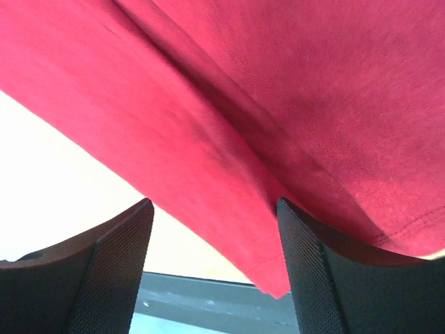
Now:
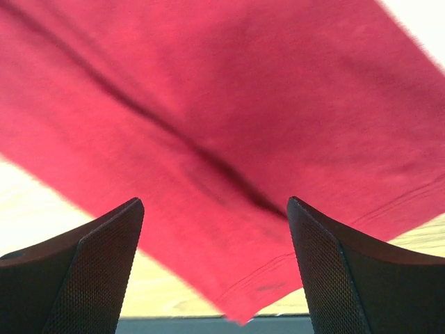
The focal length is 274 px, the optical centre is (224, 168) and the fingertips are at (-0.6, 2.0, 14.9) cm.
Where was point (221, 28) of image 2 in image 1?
out of view
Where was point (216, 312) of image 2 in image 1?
[249, 280]
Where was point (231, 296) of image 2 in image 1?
[265, 269]
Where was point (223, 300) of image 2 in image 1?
[256, 272]
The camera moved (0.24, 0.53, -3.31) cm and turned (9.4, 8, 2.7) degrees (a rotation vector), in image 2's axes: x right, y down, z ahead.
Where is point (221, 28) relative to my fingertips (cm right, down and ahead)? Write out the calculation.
Same point in image 1: out of view, so can't triangulate
Estimated depth ≈ 14.7 cm
Right of the camera = (x - centre x) × depth / focal length = (221 - 224) × 14.7 / 274 = -0.2 cm
Down from the camera = (y - centre y) × depth / focal length = (28 - 168) × 14.7 / 274 = -7.5 cm
From the fingertips = (right, down, depth) - fingertips = (-0.2, -7.5, 14.7) - (-0.6, 2.0, 14.9) = (0.4, -9.5, -0.2) cm
If I closed now, would that point be between the fingertips? no
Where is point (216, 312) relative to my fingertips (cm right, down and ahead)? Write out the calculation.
Same point in image 1: (249, 280)
Lens distortion: small
Corrected for the turn = (249, 280) rotated by (-9.4, -8, -2.7) degrees = (218, 336)
Disparity in y = 336 - 312 = 24 px
Pixels from centre = 336 - 168 = 168 px
Depth = (focal length × move down - pixels from centre × move ahead) / disparity = (274 × 0.53 - 168 × (-3.31)) / 24 = (145.22 - (-556.08)) / 24 = 701.3 / 24 = 29.2 cm
Right of the camera = (x - centre x) × depth / focal length = (216 - 224) × 29.2 / 274 = -0.9 cm
Down from the camera = (y - centre y) × depth / focal length = (312 - 168) × 29.2 / 274 = 15.3 cm
From the fingertips = (right, down, depth) - fingertips = (-0.9, 15.3, 29.2) - (-0.6, 2.0, 14.9) = (-0.3, 13.3, 14.3) cm
If I closed now, would that point be between the fingertips? no
